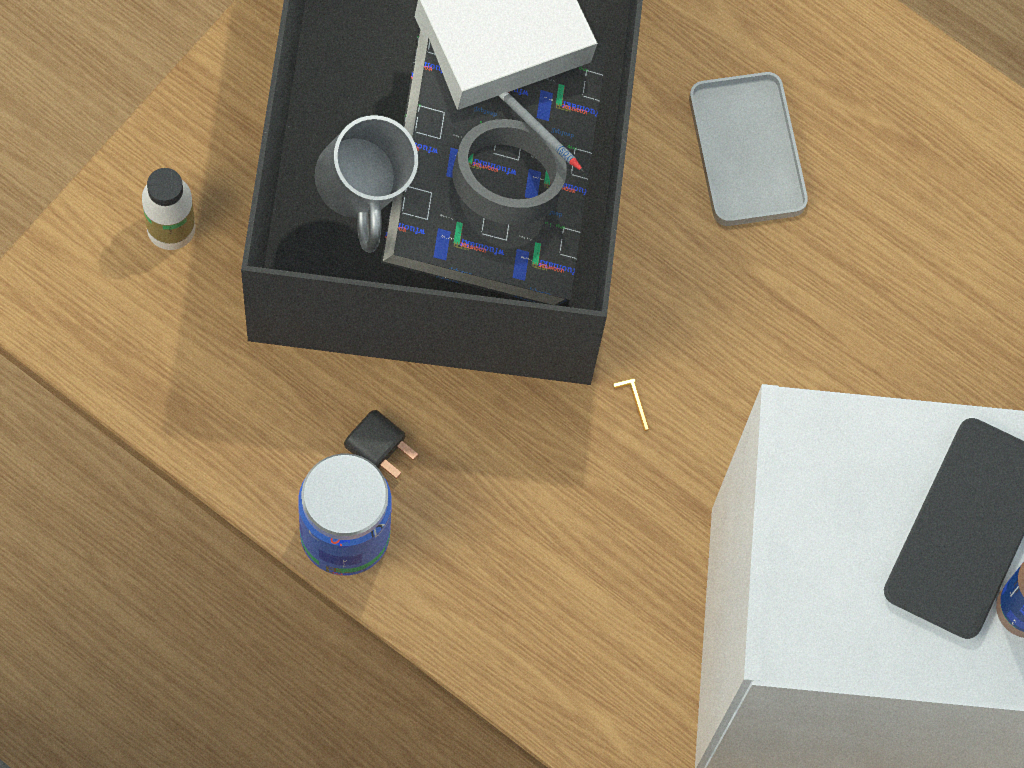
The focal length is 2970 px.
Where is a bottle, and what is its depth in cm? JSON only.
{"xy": [168, 209], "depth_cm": 252.7}
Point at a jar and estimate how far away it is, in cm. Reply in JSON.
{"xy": [344, 514], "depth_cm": 240.9}
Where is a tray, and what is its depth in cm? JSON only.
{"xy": [748, 149], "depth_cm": 265.7}
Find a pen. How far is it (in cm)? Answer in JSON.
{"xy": [540, 130], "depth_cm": 249.8}
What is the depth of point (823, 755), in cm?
236.2
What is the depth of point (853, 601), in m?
2.188
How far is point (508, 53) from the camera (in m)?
2.505
